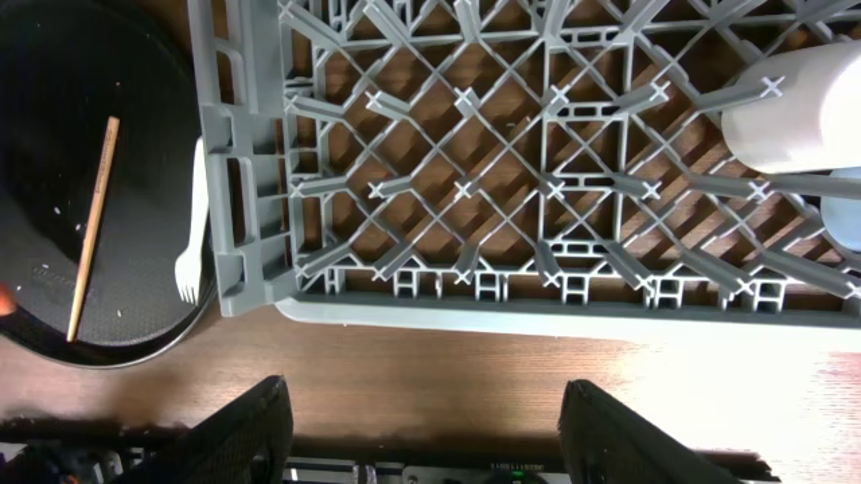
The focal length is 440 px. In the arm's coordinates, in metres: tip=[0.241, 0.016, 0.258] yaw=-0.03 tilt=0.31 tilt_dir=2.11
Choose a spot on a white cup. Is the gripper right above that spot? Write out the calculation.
White cup: at (794, 132)
Spot straight below the gripper: (484, 228)
Gap right in the image ~ 0.165 m
Gap up in the image ~ 0.068 m
Image right, in the arm's axes = (cos(yaw), sin(yaw)) = (cos(-0.03), sin(-0.03)) = (1.000, -0.030)
Image up, in the arm's axes = (-sin(yaw), cos(yaw)) = (0.030, 1.000)
Move = gap right * image right + gap up * image up = 0.165 * (1.000, -0.030) + 0.068 * (0.030, 1.000) = (0.167, 0.063) m
Goal = tip + move = (0.241, 0.016) + (0.167, 0.063) = (0.408, 0.079) m
Length of the move = sqrt(0.167**2 + 0.063**2) = 0.178 m
Lined up (within 0.02 m)? 0.178 >= 0.02, so no
